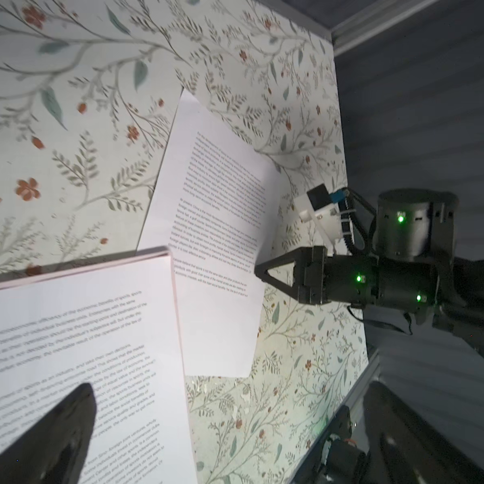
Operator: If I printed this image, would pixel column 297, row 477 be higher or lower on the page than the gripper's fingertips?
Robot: lower
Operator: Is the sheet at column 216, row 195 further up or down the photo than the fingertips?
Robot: up
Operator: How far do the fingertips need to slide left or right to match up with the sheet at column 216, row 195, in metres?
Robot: 0.012 m left
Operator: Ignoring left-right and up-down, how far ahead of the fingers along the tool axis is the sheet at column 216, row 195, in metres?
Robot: roughly 0.279 m
